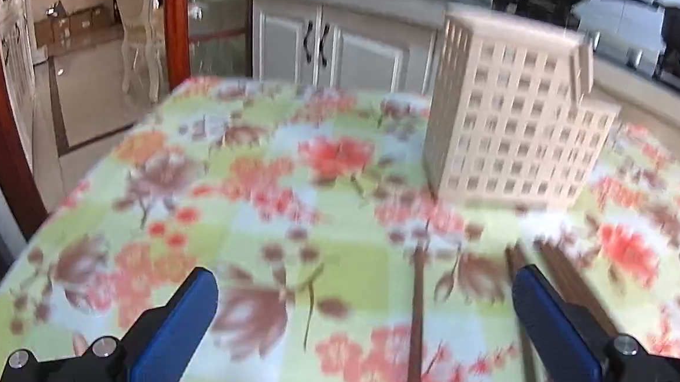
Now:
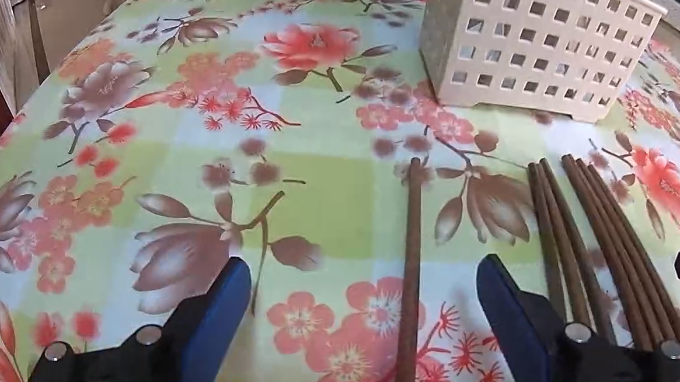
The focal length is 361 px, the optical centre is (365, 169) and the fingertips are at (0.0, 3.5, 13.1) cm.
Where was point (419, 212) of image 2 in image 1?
[422, 282]
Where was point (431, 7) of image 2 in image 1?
[432, 125]
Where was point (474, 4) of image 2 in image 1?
[462, 128]
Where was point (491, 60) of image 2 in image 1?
[477, 168]
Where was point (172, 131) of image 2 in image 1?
[231, 218]
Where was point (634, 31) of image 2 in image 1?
[590, 135]
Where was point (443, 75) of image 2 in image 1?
[440, 181]
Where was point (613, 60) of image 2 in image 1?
[575, 160]
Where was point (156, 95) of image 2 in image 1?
[213, 188]
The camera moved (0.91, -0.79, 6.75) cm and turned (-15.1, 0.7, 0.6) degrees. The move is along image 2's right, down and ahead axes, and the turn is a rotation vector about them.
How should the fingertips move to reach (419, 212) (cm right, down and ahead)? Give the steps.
Same point in image 1: (422, 282)
Lens distortion: too large to triangulate
Estimated depth ≈ 16.8 cm
Right of the camera = (x − centre x) × depth ÷ focal length = (419 − 365) × 16.8 ÷ 361 = 2.5 cm
Down from the camera = (y − centre y) × depth ÷ focal length = (212 − 169) × 16.8 ÷ 361 = 2.0 cm
Offset = (right, down, depth) − fingertips = (2.5, 2.0, 16.8) − (0.0, 3.5, 13.1) = (2.5, -1.5, 3.7) cm
Would closing now pinch that exact spot? no
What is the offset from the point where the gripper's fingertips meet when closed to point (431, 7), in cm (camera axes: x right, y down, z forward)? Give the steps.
Same point in image 1: (432, 125)
Lens distortion: too large to triangulate
Estimated depth ≈ 22.9 cm
Right of the camera ≈ 4.6 cm
Down from the camera ≈ -11.2 cm
Offset = (right, down, depth) − fingertips = (4.6, -11.2, 22.9) − (0.0, 3.5, 13.1) = (4.6, -14.7, 9.8) cm
Would closing now pinch that exact spot? no
